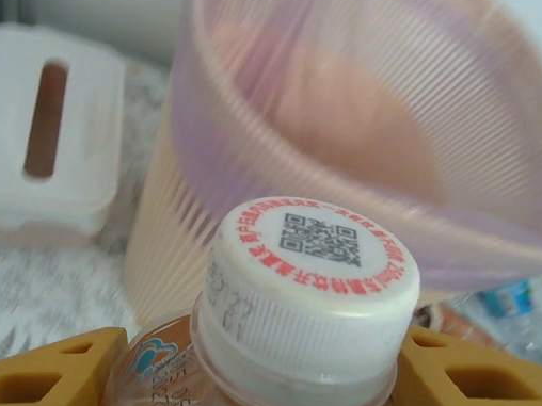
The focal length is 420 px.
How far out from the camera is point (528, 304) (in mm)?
561

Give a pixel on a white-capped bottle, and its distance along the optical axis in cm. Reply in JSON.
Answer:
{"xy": [305, 285], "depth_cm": 5.9}

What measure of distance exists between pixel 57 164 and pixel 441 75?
320mm

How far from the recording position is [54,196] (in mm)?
317

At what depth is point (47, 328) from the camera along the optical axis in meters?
0.345

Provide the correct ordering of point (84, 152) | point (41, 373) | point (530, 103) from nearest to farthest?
1. point (41, 373)
2. point (530, 103)
3. point (84, 152)

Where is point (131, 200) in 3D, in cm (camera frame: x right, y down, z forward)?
(-14.8, -0.2, 43.7)

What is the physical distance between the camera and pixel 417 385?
0.072 metres

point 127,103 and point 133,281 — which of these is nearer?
point 133,281

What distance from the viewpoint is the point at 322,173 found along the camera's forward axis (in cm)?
14.1

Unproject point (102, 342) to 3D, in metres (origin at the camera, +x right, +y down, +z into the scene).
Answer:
(-0.033, 0.027, 0.080)

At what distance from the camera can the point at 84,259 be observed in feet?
1.268

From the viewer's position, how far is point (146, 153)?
1.551 feet

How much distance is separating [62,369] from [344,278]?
0.050 meters

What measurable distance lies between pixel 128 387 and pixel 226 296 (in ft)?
0.090

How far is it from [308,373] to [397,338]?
0.015 metres

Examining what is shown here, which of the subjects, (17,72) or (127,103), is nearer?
(17,72)

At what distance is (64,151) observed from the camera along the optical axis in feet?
1.103
